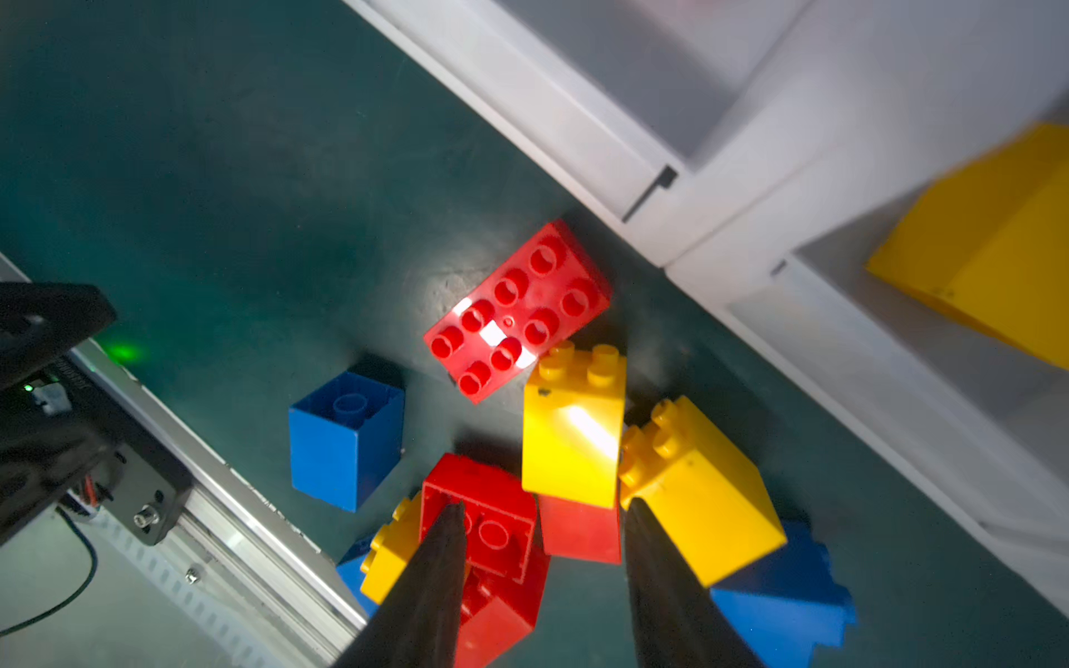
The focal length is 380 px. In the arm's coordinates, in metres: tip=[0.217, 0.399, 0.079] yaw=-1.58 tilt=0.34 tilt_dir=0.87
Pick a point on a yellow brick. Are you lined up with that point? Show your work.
Yellow brick: at (395, 544)
Going straight down, the gripper lands at: (556, 447)
Gap right in the image ~ -0.071 m
Gap up in the image ~ -0.059 m
Image right, in the arm's axes = (cos(yaw), sin(yaw)) = (cos(-1.58), sin(-1.58)) = (-0.009, -1.000)
Image up, in the arm's axes = (-sin(yaw), cos(yaw)) = (1.000, -0.009)
Move = gap right * image right + gap up * image up = -0.071 * (-0.009, -1.000) + (-0.059) * (1.000, -0.009) = (-0.058, 0.072) m
Target = tip + move = (0.217, 0.399) + (-0.058, 0.072) = (0.159, 0.471) m
Distance to move = sqrt((-0.058)**2 + 0.072**2) = 0.092 m
Lined up (within 0.02 m)? 0.092 >= 0.02, so no
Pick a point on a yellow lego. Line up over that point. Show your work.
Yellow lego: at (699, 485)
Going straight down, the gripper lands at: (556, 447)
Gap right in the image ~ 0.045 m
Gap up in the image ~ -0.006 m
Image right, in the arm's axes = (cos(yaw), sin(yaw)) = (cos(-1.58), sin(-1.58)) = (-0.009, -1.000)
Image up, in the arm's axes = (-sin(yaw), cos(yaw)) = (1.000, -0.009)
Move = gap right * image right + gap up * image up = 0.045 * (-0.009, -1.000) + (-0.006) * (1.000, -0.009) = (-0.006, -0.045) m
Target = tip + move = (0.217, 0.399) + (-0.006, -0.045) = (0.211, 0.354) m
Distance to move = sqrt((-0.006)**2 + (-0.045)**2) = 0.045 m
Lined up to begin with (within 0.02 m)? 0.045 >= 0.02, so no
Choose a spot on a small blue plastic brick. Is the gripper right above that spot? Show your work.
Small blue plastic brick: at (347, 421)
Going straight down, the gripper lands at: (556, 447)
Gap right in the image ~ -0.088 m
Gap up in the image ~ -0.006 m (measured parallel to the ground, though from here the point appears above the landing spot)
Image right, in the arm's axes = (cos(yaw), sin(yaw)) = (cos(-1.58), sin(-1.58)) = (-0.009, -1.000)
Image up, in the arm's axes = (-sin(yaw), cos(yaw)) = (1.000, -0.009)
Move = gap right * image right + gap up * image up = -0.088 * (-0.009, -1.000) + (-0.006) * (1.000, -0.009) = (-0.005, 0.088) m
Target = tip + move = (0.217, 0.399) + (-0.005, 0.088) = (0.212, 0.487) m
Distance to move = sqrt((-0.005)**2 + 0.088**2) = 0.088 m
Lined up (within 0.02 m)? 0.088 >= 0.02, so no
